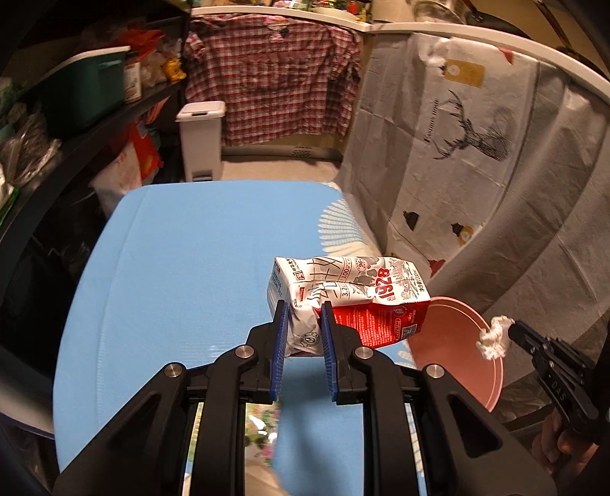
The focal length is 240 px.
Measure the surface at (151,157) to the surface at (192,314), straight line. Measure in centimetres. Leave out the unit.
72.3
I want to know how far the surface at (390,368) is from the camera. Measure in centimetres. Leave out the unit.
6.9
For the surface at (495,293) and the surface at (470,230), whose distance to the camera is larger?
surface at (470,230)
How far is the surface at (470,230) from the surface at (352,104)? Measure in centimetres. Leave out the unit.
85.4
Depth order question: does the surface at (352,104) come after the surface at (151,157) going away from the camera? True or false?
True
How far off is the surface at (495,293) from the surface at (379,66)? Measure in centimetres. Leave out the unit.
91.4
